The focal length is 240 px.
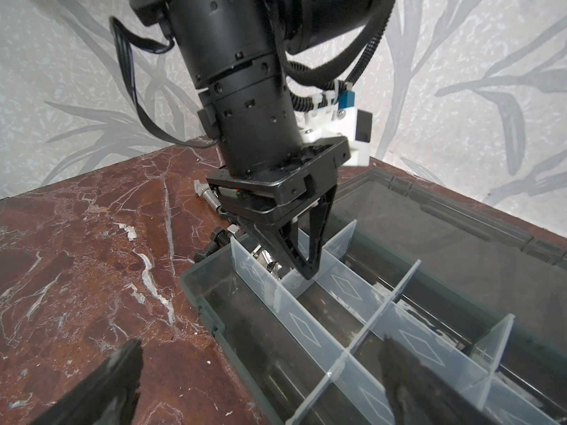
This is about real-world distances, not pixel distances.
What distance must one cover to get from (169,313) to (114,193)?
0.859ft

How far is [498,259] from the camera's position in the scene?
340mm

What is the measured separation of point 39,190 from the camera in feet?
1.268

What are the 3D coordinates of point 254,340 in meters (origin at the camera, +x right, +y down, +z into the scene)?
(-0.030, 0.118, 0.234)

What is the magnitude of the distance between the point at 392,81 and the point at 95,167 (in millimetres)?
657

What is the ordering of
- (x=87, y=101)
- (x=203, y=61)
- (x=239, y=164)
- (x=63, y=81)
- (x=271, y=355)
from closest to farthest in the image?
(x=203, y=61) → (x=239, y=164) → (x=271, y=355) → (x=63, y=81) → (x=87, y=101)

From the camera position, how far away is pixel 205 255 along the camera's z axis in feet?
0.955

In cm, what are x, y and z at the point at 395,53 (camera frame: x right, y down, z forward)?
(20.2, -27.5, 46.8)

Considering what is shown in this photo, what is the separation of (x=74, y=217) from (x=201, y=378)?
0.316 m

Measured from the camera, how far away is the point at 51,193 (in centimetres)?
38.1

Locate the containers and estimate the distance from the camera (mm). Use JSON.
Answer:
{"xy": [350, 285], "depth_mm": 246}

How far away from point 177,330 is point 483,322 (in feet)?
0.961

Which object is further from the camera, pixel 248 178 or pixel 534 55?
pixel 534 55

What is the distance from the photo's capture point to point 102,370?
2.74 inches

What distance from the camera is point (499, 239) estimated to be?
36.7 cm

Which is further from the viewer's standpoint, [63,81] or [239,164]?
[63,81]

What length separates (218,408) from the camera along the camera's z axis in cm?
19.3

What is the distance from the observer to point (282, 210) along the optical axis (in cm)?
14.5
